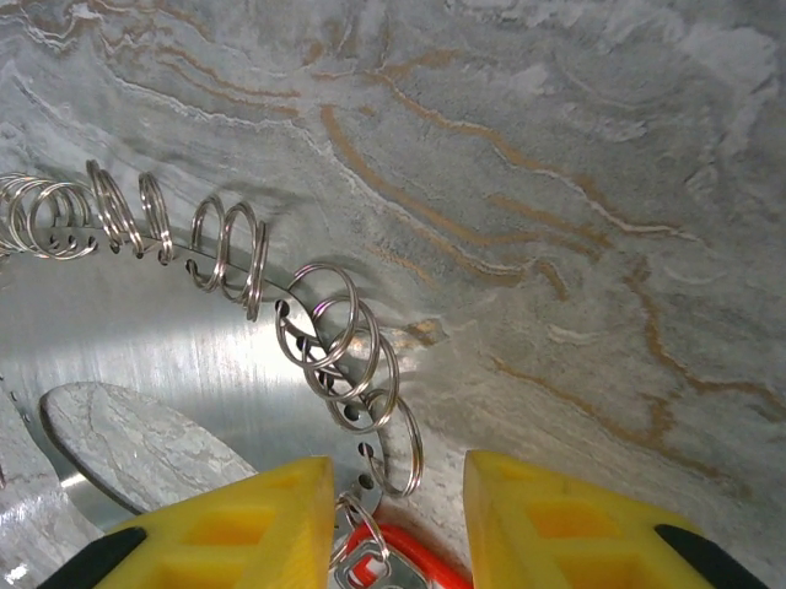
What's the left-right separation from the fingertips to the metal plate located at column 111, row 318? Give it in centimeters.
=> 8.9cm to the left.
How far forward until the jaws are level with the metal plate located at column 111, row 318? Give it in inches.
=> 2.4in.
